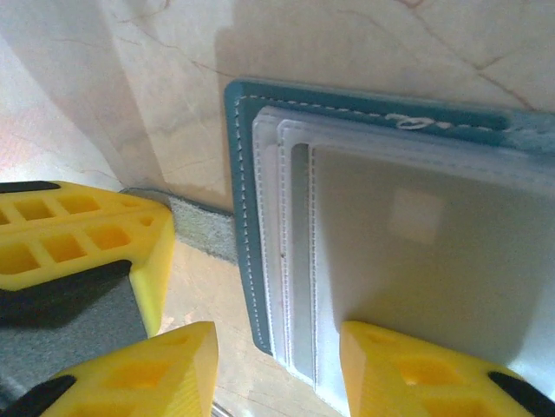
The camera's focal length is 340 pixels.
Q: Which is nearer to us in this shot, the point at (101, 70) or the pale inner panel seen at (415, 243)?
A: pale inner panel seen at (415, 243)
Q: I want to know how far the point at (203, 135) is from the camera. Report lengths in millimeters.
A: 96
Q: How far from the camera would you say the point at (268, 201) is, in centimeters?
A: 8.3
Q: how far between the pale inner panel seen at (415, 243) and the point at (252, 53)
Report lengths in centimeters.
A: 5.3
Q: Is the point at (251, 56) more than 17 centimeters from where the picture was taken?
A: No.
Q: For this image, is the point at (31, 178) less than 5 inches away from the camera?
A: No.
